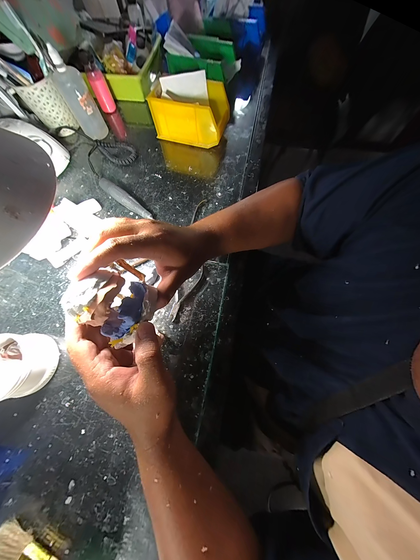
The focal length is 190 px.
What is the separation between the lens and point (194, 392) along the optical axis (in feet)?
0.989

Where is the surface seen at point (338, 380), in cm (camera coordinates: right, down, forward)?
(14.9, 11.7, 21.6)

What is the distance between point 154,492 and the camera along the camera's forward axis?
19.5cm

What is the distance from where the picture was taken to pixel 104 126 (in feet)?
1.610

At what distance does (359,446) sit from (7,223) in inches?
14.07

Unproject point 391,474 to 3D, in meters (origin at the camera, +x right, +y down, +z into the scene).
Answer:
(0.147, 0.158, 0.150)

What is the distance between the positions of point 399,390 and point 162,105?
2.010 ft

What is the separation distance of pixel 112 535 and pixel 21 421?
0.211m

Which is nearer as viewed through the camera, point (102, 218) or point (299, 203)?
point (299, 203)

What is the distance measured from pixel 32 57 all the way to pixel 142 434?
0.755 metres

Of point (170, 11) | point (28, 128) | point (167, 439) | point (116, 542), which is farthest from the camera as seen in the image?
point (170, 11)

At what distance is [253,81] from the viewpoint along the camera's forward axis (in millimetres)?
596

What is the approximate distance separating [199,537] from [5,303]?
473 millimetres

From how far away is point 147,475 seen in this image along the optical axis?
0.197 metres

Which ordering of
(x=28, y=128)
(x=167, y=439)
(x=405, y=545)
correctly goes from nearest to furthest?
(x=405, y=545) → (x=167, y=439) → (x=28, y=128)

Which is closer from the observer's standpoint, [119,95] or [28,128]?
[28,128]

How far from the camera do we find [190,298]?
350 mm

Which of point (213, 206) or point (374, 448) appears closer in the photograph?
point (374, 448)

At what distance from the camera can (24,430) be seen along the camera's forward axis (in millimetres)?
290

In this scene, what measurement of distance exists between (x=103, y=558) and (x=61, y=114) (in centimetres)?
84.7

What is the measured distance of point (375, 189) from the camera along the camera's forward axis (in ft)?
0.751

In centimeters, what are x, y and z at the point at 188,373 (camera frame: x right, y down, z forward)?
(-3.6, 15.6, 31.0)

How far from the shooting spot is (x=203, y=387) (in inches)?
11.92
